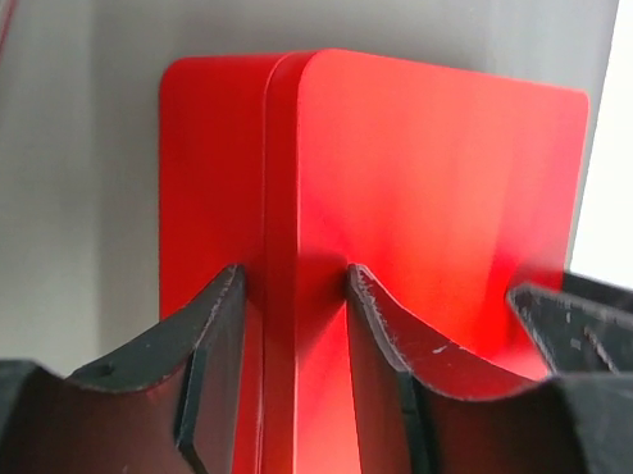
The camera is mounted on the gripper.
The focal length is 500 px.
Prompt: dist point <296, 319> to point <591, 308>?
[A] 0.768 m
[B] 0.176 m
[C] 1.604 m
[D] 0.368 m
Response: [B]

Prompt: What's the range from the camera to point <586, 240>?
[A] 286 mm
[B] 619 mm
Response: [B]

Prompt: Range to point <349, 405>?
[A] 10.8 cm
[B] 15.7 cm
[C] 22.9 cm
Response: [B]

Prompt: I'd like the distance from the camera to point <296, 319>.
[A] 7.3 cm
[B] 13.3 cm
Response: [B]

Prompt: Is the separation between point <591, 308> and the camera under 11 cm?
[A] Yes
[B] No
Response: [B]

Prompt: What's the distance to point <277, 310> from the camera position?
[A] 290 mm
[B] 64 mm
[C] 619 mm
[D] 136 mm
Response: [D]

